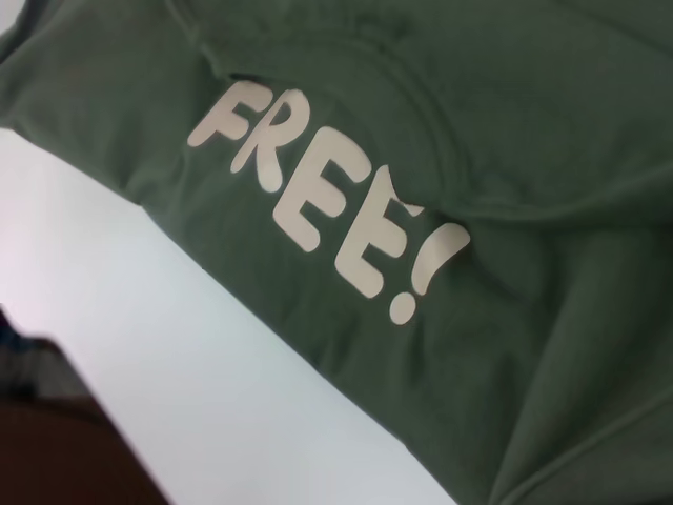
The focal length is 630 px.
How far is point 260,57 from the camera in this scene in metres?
0.341

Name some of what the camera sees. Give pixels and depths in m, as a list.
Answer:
- shirt (527,159): 0.254 m

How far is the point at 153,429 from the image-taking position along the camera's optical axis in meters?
0.352

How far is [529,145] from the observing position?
254 mm

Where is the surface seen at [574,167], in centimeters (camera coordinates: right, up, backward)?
(8.8, 3.3, -24.3)

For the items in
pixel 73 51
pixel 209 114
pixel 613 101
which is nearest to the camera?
pixel 613 101

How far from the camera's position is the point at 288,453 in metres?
0.303

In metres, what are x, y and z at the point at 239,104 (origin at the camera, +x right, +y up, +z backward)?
(-0.057, 0.081, -0.349)

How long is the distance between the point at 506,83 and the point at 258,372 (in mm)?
178

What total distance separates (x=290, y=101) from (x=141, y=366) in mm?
171

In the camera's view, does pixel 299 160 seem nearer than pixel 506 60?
No

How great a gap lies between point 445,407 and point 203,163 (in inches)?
7.50

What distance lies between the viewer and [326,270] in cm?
30.2

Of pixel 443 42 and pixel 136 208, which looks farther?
pixel 136 208

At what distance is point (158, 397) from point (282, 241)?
0.117 metres

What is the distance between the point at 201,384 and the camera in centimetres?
33.8

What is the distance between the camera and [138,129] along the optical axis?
0.383 metres

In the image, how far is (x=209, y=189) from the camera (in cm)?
34.5
